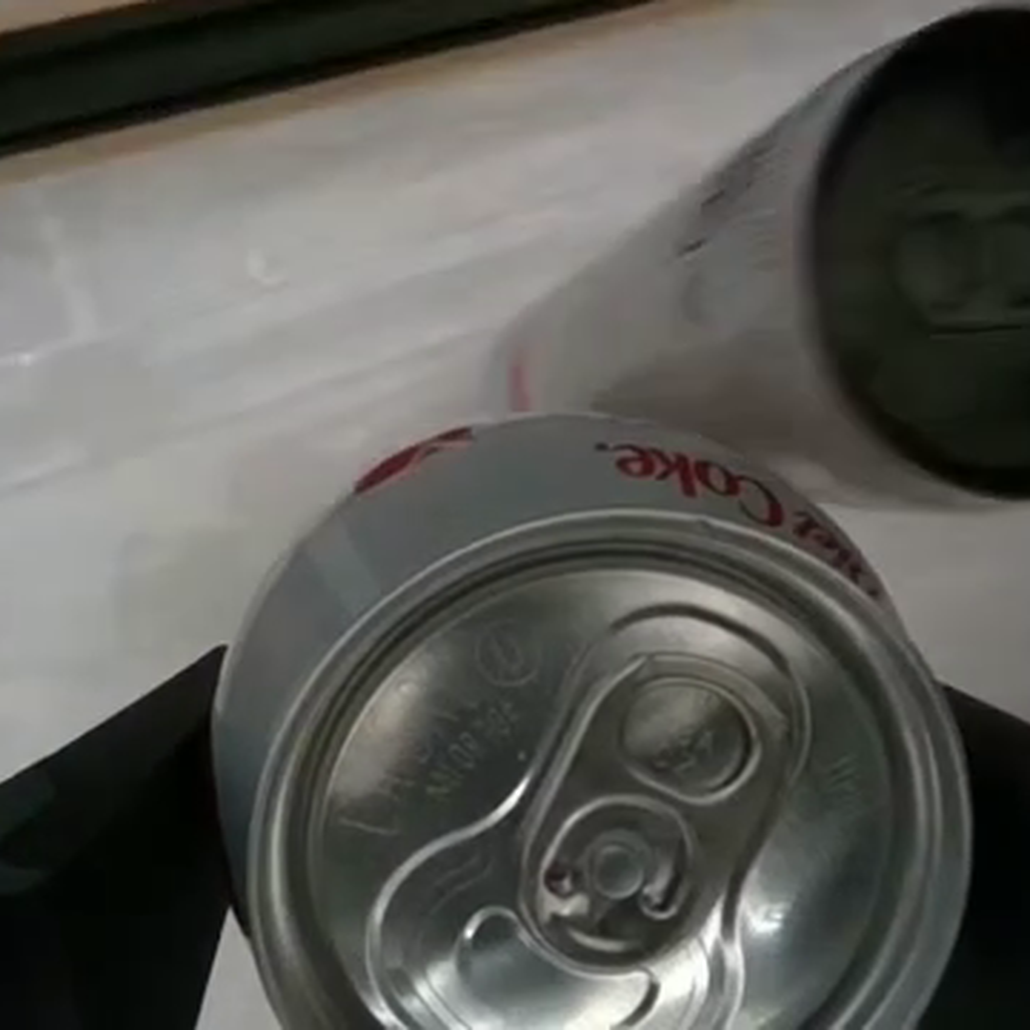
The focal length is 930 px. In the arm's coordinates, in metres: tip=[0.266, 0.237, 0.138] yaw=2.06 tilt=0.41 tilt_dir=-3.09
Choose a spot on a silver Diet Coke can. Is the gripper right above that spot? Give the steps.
Silver Diet Coke can: pixel (585, 759)
Spot straight below the gripper: (520, 687)
Gap right in the image ≈ -0.004 m
Gap up in the image ≈ 0.000 m
Image right, in the arm's axes = (cos(yaw), sin(yaw)) = (cos(2.06), sin(2.06)) = (-0.470, 0.883)
Image up, in the arm's axes = (-sin(yaw), cos(yaw)) = (-0.883, -0.470)
Move = gap right × image right + gap up × image up = -0.004 × (-0.470, 0.883) + 0.000 × (-0.883, -0.470) = (0.002, -0.004) m
Target = tip + move = (0.266, 0.237) + (0.002, -0.004) = (0.268, 0.233) m
Length of the move = √(0.002² + (-0.004)²) = 0.004 m
Lined up (within 0.02 m)? 0.004 < 0.02, so yes
